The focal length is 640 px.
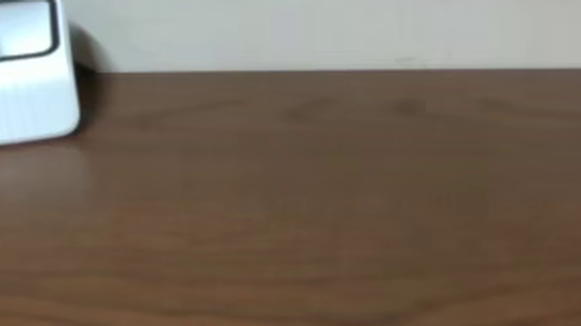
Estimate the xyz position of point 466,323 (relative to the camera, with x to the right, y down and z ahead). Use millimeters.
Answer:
(87, 80, 327)

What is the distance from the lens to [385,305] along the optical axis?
13.29 inches

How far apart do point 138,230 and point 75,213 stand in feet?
0.163

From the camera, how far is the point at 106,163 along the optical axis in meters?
0.458

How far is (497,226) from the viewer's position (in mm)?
396

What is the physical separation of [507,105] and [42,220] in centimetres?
37.3

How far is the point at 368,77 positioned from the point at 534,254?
25.7cm

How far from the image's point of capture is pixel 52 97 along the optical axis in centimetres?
46.7

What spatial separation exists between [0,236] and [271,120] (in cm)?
22.6

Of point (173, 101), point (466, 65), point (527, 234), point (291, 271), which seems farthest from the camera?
point (466, 65)

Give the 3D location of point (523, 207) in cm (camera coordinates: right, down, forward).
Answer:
(14.5, 2.8, 41.4)

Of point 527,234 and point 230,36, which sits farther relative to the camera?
point 230,36

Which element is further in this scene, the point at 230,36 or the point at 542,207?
the point at 230,36

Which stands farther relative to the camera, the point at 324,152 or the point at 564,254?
the point at 324,152

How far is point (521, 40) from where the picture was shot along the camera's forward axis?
58.2 cm

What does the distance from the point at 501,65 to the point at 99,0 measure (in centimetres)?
36.9

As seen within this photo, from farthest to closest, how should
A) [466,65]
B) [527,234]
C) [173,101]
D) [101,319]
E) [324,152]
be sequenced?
[466,65]
[173,101]
[324,152]
[527,234]
[101,319]

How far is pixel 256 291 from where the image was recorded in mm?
345

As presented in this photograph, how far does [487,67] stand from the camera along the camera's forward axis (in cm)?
59.8

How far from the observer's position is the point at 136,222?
0.397 meters

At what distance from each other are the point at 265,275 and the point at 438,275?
95mm

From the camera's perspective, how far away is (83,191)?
0.427 metres

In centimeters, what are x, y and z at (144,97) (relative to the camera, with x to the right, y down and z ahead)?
(-12.9, -5.8, 55.3)
